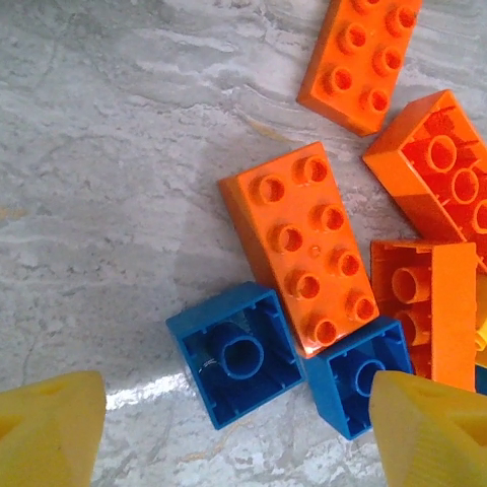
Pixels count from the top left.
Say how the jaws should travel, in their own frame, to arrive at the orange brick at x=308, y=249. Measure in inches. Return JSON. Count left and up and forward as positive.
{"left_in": -0.9, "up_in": 0.6, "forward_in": 1.7}
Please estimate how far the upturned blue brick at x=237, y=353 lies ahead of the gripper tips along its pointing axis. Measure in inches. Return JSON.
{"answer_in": 1.1}
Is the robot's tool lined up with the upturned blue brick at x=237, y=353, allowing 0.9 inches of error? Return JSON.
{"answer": true}
